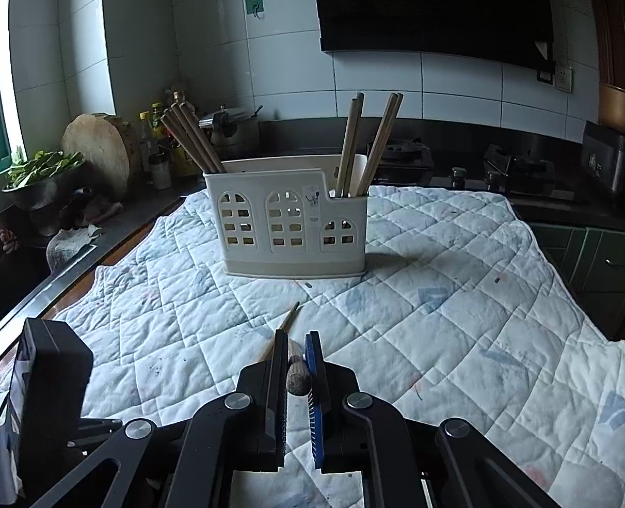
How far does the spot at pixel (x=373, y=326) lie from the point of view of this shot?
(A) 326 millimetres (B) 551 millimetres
A
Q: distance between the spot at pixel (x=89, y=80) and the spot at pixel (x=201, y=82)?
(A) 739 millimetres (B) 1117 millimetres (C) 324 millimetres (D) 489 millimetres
D
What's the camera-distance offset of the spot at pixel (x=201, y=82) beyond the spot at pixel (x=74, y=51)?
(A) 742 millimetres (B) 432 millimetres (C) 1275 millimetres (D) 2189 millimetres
B
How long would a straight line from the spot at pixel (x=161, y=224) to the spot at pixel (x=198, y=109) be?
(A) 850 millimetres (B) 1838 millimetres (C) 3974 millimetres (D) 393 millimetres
A
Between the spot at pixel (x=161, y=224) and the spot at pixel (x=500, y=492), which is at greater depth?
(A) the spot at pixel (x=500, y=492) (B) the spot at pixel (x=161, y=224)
B
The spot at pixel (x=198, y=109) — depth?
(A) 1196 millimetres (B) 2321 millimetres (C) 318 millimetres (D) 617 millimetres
A
